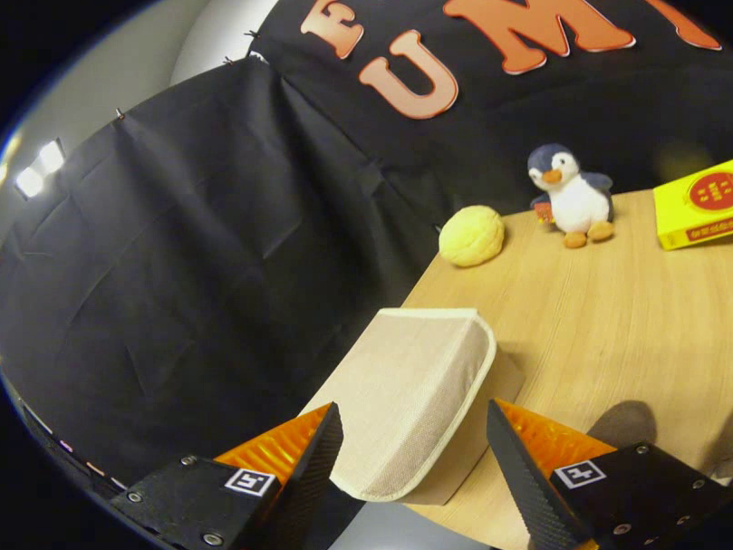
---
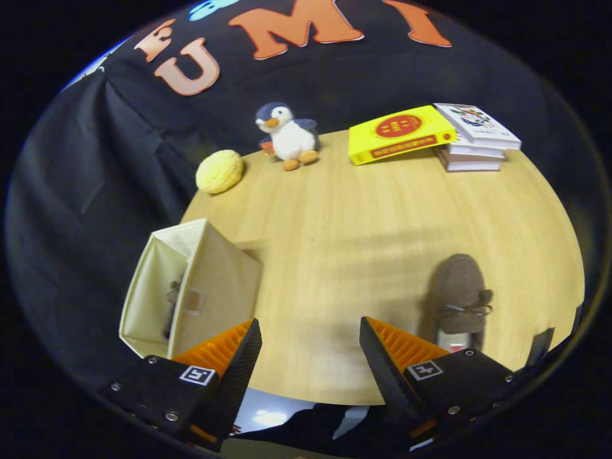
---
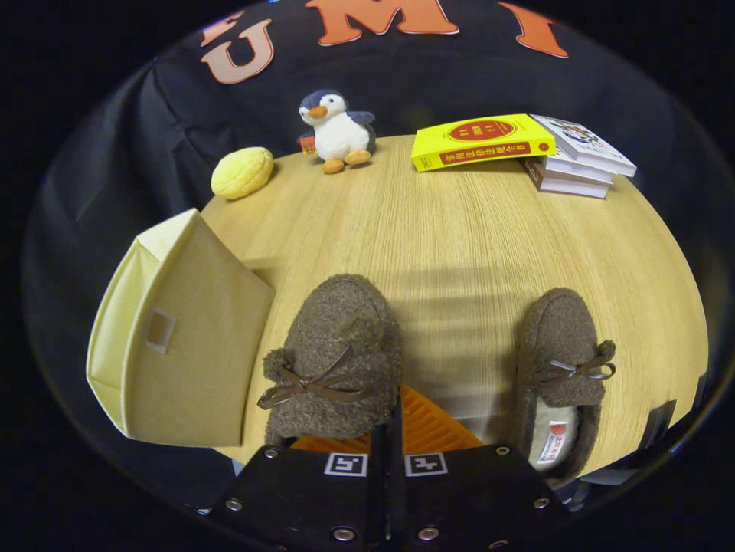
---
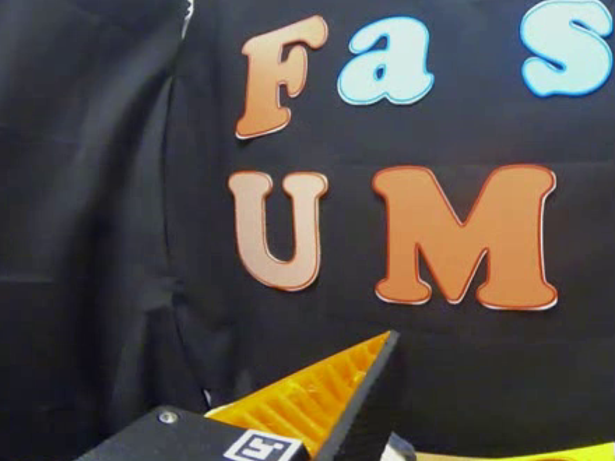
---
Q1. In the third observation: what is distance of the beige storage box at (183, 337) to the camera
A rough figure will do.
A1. 18cm.

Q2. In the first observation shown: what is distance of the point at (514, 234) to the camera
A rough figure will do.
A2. 64cm.

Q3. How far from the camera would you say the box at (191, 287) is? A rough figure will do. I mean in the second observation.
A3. 23cm.

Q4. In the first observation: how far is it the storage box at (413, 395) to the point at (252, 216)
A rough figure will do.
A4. 85cm.

